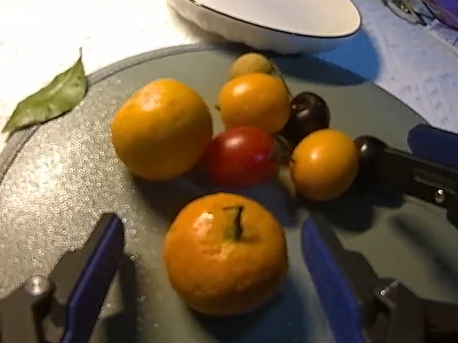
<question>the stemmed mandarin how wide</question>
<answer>4.2 cm</answer>
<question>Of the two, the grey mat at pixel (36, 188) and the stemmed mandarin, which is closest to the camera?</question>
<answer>the stemmed mandarin</answer>
